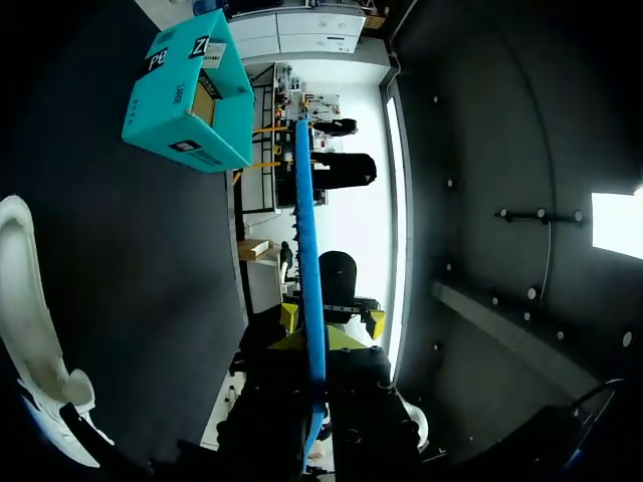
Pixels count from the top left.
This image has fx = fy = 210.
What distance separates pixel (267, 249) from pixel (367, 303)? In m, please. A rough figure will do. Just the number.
2.8
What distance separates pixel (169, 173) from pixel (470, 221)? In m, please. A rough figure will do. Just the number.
3.2
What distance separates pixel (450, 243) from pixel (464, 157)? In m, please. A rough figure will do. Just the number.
1.4
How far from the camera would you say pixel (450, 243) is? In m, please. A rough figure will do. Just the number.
2.9
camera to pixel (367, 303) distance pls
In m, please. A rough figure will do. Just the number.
0.3
